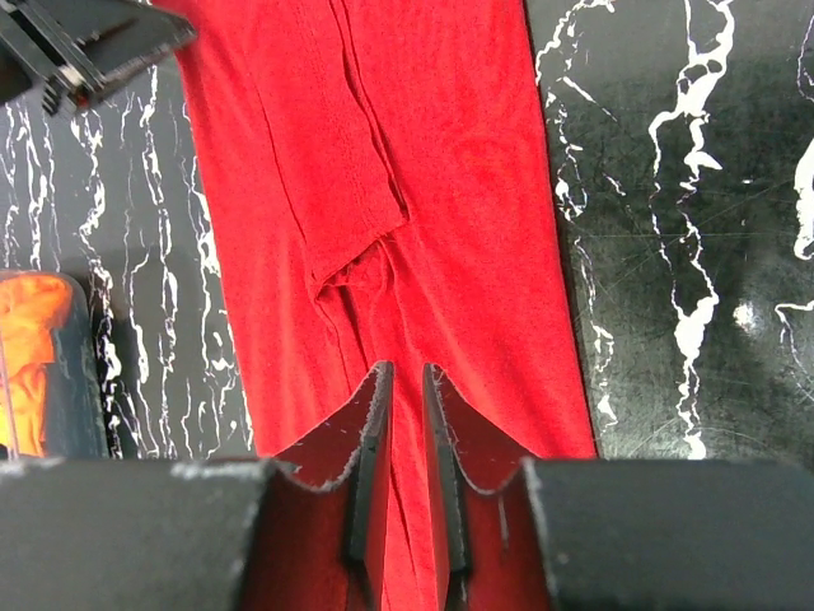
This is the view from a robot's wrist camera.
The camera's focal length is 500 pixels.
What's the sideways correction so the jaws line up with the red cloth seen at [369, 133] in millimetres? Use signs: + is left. 21
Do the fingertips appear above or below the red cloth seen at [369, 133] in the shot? below
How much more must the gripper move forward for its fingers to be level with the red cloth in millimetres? 174
